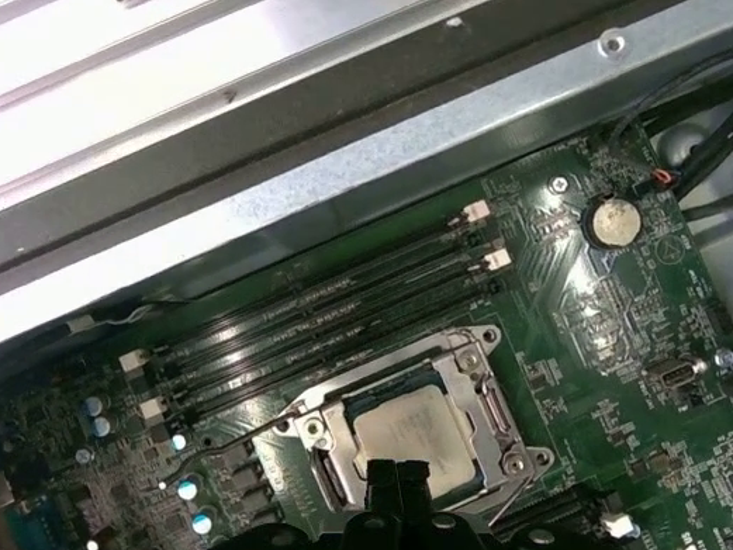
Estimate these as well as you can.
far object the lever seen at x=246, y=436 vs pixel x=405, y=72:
The lever seen at x=246, y=436.
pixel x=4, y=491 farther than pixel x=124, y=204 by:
0.12 m.
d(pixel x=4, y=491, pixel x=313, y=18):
0.24 m.
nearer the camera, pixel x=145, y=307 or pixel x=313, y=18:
Pixel x=145, y=307.
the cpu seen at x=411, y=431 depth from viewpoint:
0.23 m.
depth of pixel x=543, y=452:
0.23 m.
